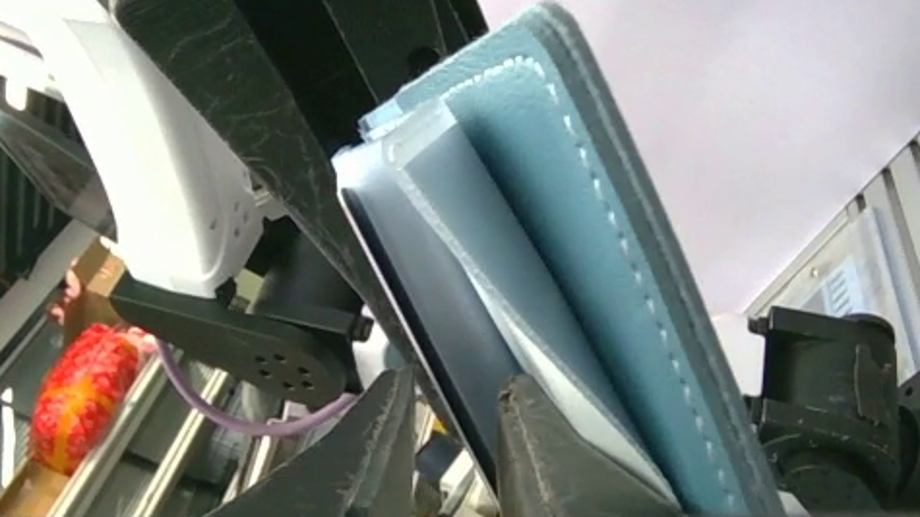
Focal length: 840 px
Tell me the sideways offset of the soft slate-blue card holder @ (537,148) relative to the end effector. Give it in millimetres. 12 millimetres to the right
